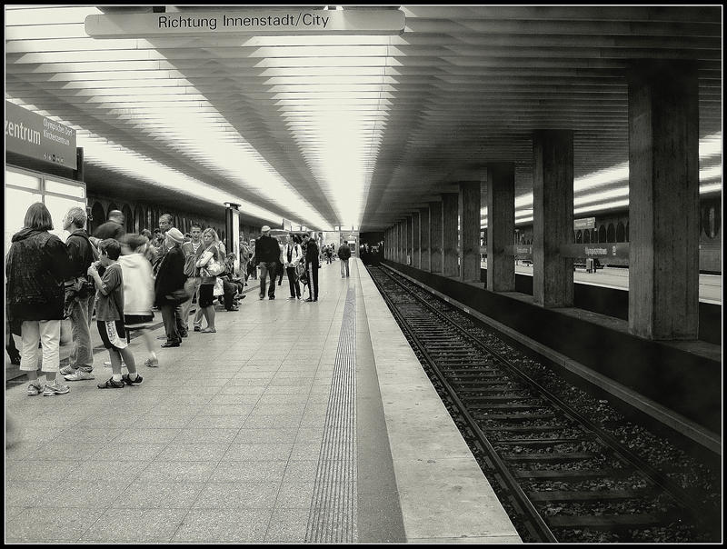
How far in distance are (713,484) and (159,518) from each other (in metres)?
4.08

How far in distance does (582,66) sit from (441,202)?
72.7 feet

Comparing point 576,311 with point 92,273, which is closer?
point 92,273

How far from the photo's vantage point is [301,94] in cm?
944

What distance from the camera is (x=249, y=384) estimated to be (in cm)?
666

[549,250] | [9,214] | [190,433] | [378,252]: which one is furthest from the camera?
[378,252]

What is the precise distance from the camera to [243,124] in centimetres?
1139

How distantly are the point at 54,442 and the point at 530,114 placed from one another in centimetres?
904

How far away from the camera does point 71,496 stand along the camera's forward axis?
3.58 meters

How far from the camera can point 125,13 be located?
5754mm

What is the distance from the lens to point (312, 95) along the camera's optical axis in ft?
31.4

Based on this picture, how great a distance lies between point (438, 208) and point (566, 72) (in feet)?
74.0

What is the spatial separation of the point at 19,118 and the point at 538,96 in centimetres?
696

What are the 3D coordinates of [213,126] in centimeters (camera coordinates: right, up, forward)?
(-273, 268, 1170)

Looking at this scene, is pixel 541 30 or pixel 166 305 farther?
pixel 166 305

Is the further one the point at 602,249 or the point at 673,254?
the point at 602,249

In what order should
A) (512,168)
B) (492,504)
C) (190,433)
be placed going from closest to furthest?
(492,504), (190,433), (512,168)

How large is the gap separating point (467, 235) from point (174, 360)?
15170 mm

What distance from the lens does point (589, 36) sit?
696 cm

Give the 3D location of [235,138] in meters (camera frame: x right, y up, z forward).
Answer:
(-2.55, 2.71, 12.87)

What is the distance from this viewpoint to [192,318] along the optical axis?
13.0m

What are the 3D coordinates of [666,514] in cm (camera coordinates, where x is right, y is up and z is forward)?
(201, -158, 427)

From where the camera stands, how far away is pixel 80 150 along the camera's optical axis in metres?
8.80
